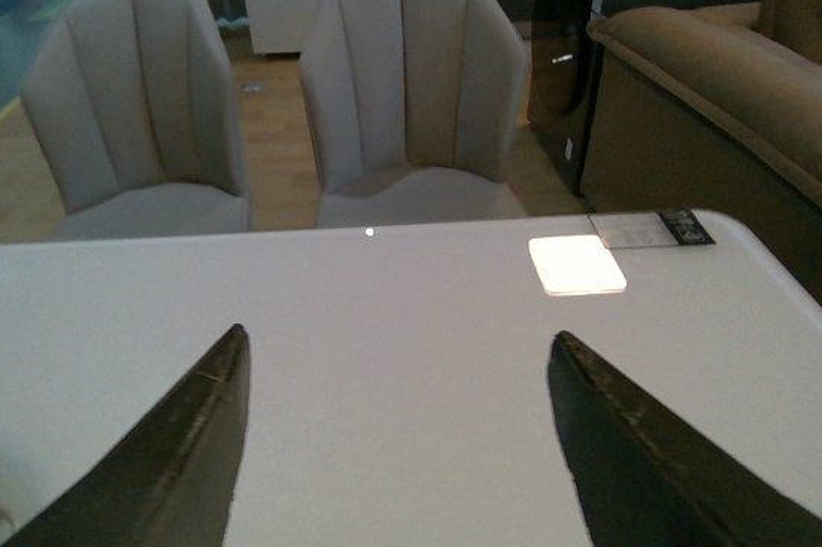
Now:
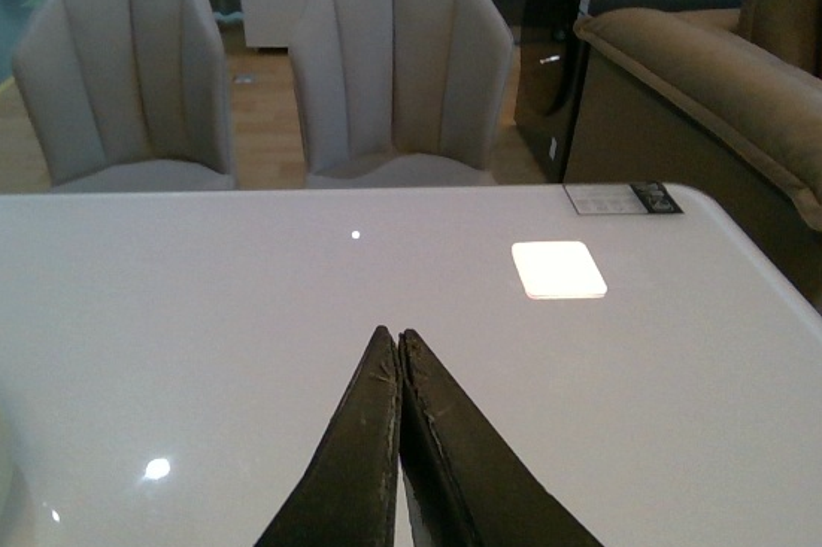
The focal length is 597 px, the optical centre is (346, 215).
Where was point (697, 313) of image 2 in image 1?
[736, 356]
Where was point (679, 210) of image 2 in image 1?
[711, 241]
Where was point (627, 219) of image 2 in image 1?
[656, 252]
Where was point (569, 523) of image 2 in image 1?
on the gripper
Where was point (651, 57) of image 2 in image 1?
[668, 59]
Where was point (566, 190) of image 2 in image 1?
[591, 220]
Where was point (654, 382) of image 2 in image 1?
hidden
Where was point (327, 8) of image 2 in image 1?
[336, 27]
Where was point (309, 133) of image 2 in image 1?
[322, 153]
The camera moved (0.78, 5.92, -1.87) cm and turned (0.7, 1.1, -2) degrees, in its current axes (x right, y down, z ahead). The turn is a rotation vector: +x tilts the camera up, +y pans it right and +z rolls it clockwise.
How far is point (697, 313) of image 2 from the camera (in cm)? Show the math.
Same point in image 1: (736, 356)
Lens distortion: small
With the camera's turn undone = (736, 356) rotated by (-0.7, -1.1, 2) degrees = (716, 375)
Shift in y = 375 - 313 = 62 px
Pixels from centre = 375 - 215 = 160 px
Depth = (focal length * move down - pixels from centre * move ahead) / shift = (597 * 5.92 - 160 * (-1.87)) / 62 = (3534.24 - (-299.2)) / 62 = 3833.44 / 62 = 61.8 cm
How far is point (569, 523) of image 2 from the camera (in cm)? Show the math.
Same point in image 1: it moves with the camera, so can't triangulate
Depth ~ 6.2 cm
